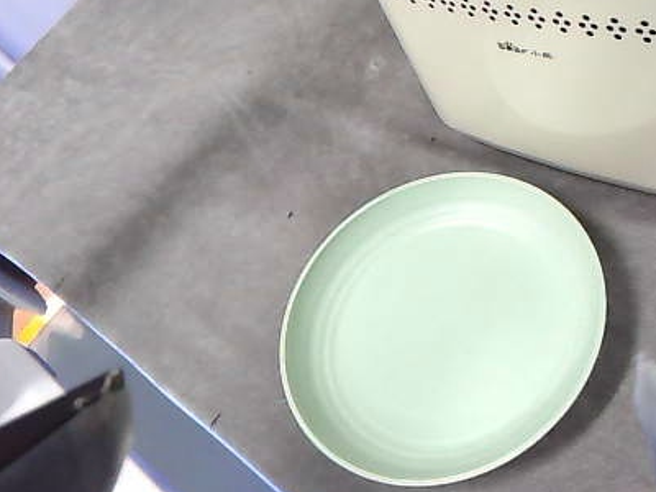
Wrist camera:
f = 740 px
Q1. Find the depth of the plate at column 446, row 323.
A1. about 440mm

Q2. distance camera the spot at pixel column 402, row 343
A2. about 449mm

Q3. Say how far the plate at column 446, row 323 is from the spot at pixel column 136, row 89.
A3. about 440mm

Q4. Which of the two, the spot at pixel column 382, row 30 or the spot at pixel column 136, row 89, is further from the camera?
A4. the spot at pixel column 136, row 89

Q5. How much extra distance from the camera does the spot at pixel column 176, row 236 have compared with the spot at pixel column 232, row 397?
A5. about 107mm

